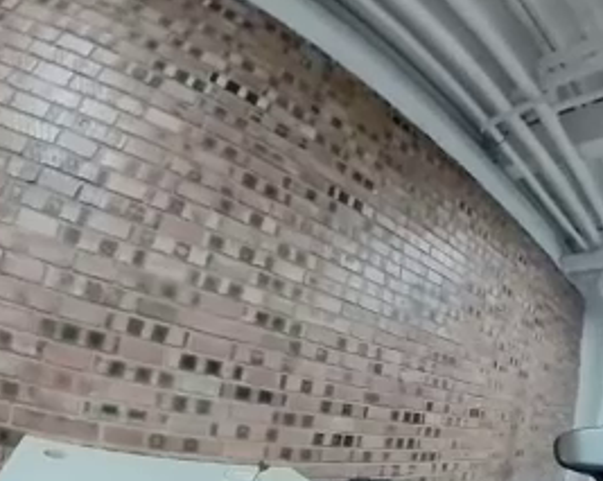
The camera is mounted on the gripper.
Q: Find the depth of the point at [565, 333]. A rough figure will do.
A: Around 234 cm.
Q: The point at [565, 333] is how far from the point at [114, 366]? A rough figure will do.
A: Best guess: 321 cm.
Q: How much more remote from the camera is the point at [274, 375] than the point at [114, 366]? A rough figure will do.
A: The gap is 21 cm.
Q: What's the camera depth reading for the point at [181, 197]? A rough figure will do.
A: The point at [181, 197] sits about 104 cm away.
